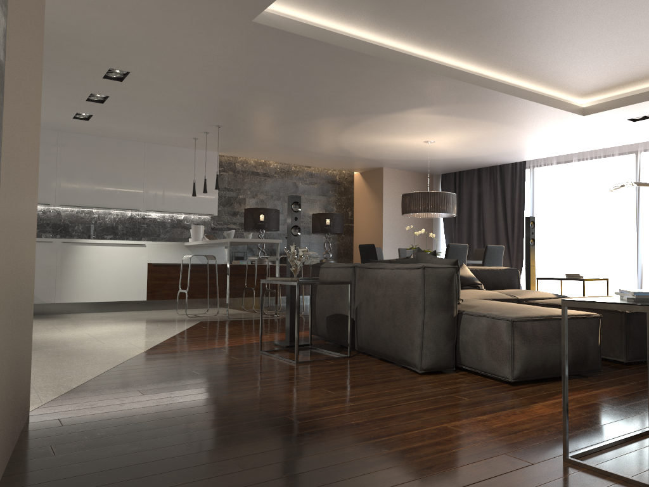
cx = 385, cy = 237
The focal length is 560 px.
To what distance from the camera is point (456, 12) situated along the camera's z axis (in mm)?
4424

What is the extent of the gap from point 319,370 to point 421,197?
177 inches

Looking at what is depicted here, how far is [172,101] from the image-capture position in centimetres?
625

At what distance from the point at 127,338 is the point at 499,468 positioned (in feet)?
13.6

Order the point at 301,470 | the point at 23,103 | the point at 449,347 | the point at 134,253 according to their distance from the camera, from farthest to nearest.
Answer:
the point at 134,253 > the point at 449,347 > the point at 23,103 > the point at 301,470

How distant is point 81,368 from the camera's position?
3.59 m

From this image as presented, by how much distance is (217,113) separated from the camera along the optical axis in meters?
6.76

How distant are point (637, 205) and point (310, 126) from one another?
5096 mm

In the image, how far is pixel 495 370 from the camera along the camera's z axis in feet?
10.7

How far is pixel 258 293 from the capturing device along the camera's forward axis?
29.6 feet

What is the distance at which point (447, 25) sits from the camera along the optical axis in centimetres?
467

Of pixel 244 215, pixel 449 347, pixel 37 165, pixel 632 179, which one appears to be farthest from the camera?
pixel 244 215

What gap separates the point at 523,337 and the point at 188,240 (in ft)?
23.4

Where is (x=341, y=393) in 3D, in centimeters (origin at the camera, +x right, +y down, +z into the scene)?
(-23, 82, 295)

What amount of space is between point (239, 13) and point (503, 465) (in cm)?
355

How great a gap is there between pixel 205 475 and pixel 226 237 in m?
5.77

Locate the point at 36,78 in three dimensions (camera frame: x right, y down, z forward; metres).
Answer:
(-1.48, -0.67, 2.36)

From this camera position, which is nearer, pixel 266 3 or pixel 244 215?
pixel 266 3

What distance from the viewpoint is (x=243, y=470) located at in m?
1.84

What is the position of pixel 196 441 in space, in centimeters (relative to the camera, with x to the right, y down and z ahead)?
(-72, 78, 213)

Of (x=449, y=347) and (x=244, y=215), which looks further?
(x=244, y=215)

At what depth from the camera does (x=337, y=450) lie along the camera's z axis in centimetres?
204

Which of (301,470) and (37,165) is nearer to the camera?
(301,470)
